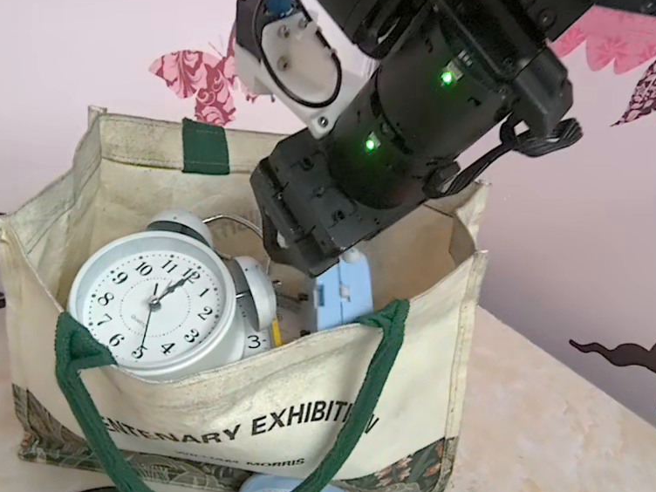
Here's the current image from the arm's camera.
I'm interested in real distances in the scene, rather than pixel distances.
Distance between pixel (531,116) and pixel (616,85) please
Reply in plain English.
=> My estimate is 54.7 cm.
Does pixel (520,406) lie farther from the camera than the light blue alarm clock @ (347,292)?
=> yes
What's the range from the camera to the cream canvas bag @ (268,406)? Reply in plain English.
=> I'd say 31.8 cm.
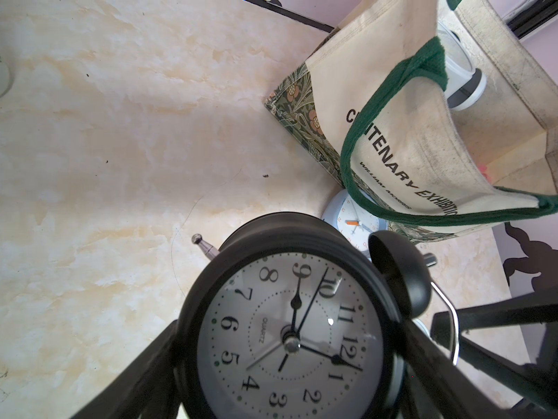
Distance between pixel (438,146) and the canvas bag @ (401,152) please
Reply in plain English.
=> My estimate is 3.2 cm.
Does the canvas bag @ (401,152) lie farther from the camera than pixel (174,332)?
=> yes
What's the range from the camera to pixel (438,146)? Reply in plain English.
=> I'd say 17.7 cm.
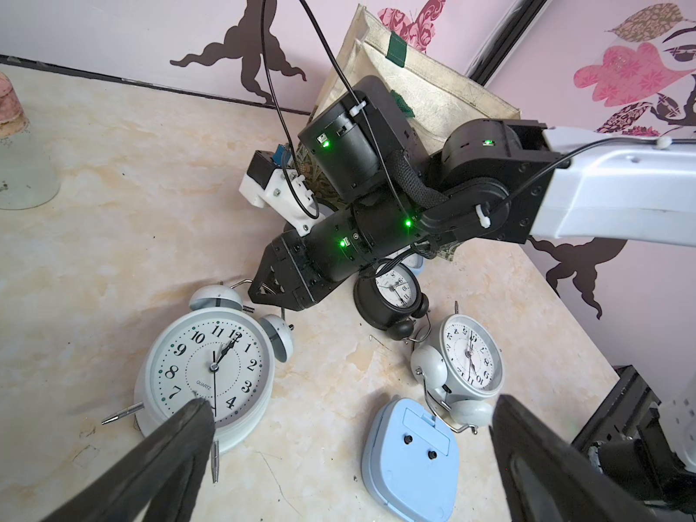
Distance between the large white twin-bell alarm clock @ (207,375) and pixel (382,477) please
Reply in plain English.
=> My estimate is 17.9 cm.
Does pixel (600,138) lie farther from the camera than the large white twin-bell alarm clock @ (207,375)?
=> no
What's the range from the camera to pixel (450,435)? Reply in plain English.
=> I'd say 32.6 cm.
